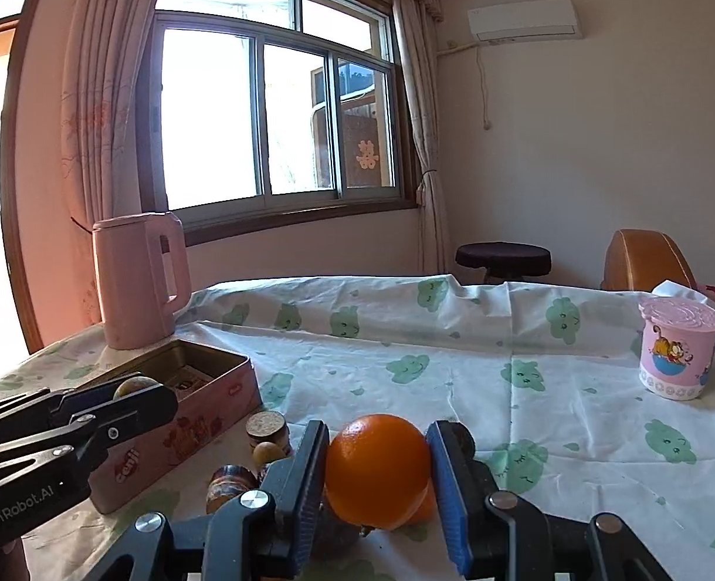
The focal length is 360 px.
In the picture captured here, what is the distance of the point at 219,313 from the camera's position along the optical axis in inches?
22.48

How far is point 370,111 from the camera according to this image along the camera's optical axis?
2237mm

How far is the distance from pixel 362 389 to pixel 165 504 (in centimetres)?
21.3

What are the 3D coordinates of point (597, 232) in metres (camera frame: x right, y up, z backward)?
(1.571, 0.435, -1.983)

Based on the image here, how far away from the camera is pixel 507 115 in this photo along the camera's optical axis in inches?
86.22

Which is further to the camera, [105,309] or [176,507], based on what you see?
[105,309]

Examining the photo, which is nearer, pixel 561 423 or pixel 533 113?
pixel 561 423

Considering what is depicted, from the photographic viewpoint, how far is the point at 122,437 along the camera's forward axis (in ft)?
0.399

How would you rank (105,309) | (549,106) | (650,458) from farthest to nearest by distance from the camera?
(549,106), (105,309), (650,458)

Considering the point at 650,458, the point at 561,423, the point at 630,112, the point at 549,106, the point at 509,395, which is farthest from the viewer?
the point at 549,106

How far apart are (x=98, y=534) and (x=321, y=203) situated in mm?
1881

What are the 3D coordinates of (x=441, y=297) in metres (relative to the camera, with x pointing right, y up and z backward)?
(0.110, -0.009, -0.468)

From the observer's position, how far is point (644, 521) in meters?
0.136

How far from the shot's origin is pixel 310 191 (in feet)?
6.179

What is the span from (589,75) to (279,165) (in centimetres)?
208.8

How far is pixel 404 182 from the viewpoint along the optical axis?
241.7cm

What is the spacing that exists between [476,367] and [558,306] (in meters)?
0.142

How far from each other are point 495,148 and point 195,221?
202.2 cm

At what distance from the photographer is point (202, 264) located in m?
1.373

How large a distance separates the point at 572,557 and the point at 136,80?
1.562 meters

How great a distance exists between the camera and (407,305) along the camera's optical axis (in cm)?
47.5

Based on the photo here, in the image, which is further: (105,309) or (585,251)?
(585,251)

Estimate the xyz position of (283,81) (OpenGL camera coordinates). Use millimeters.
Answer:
(-402, 1127, -1665)
